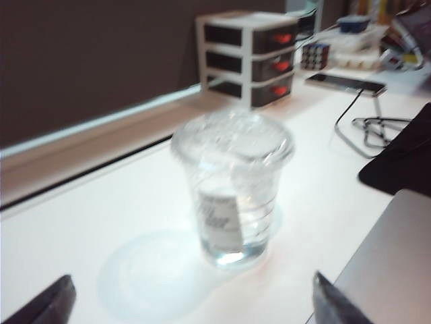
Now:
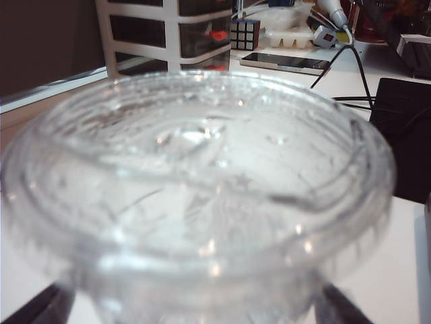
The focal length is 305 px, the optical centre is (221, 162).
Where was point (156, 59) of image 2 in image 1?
[235, 81]
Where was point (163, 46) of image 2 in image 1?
[240, 73]
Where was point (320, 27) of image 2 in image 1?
[386, 52]
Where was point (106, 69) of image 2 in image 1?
[200, 85]
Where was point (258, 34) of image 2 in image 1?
[327, 56]
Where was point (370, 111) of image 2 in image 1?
[399, 131]
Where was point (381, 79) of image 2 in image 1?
[426, 104]
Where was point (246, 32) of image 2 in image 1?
[316, 55]
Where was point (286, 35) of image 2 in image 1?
[353, 58]
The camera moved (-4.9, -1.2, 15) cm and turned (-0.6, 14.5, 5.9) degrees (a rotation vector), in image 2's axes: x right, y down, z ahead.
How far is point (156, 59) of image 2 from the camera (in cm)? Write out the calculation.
In image 1: (235, 81)
Lens distortion: small
Corrected for the turn = (235, 81) rotated by (0.6, -14.5, -5.9) degrees = (148, 79)
Parallax in y = 79 - 59 = 20 px
Pixels from centre = 79 - 162 = -83 px
Depth = (focal length * move down - pixels from centre * move ahead) / parallax = (305 * (-1.2) - (-83) * 15) / 20 = (-366 - (-1245)) / 20 = 879 / 20 = 44.0 cm
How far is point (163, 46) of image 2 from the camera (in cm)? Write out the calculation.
In image 1: (240, 73)
Lens distortion: small
Corrected for the turn = (240, 73) rotated by (0.6, -14.5, -5.9) degrees = (152, 70)
Parallax in y = 70 - 46 = 24 px
Pixels from centre = 70 - 162 = -92 px
Depth = (focal length * move down - pixels from centre * move ahead) / parallax = (305 * (-1.2) - (-92) * 15) / 24 = (-366 - (-1380)) / 24 = 1014 / 24 = 42.2 cm
